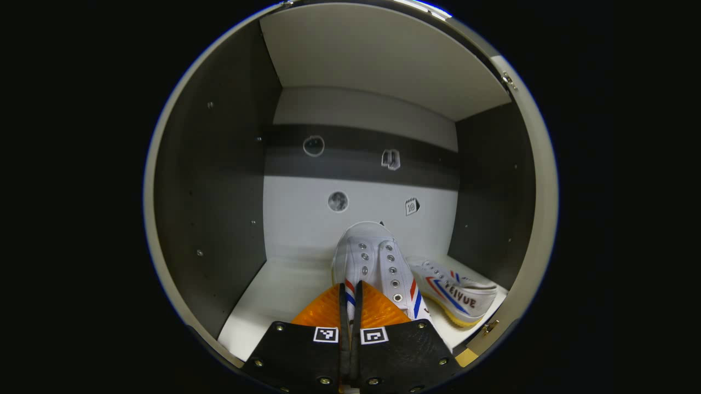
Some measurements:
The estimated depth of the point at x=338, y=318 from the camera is 8.0 centimetres.
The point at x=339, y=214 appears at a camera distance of 28.2 centimetres.
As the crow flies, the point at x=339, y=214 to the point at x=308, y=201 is 5.6 centimetres.
